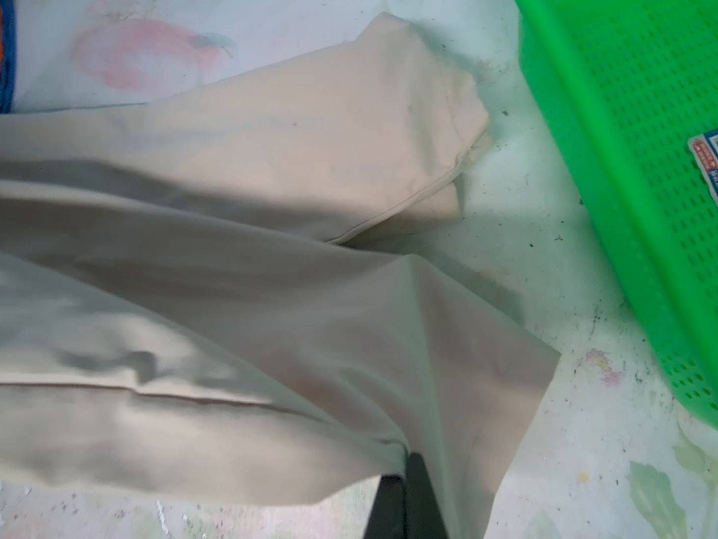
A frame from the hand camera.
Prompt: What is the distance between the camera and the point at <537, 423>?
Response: 21.5 centimeters

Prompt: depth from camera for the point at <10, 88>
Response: 38.4 centimeters

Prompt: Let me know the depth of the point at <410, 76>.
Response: 23.5 centimeters

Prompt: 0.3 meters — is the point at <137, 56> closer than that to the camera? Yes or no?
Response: no

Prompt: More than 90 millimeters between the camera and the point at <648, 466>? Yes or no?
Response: yes

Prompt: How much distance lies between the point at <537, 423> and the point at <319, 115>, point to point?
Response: 26.1 centimeters

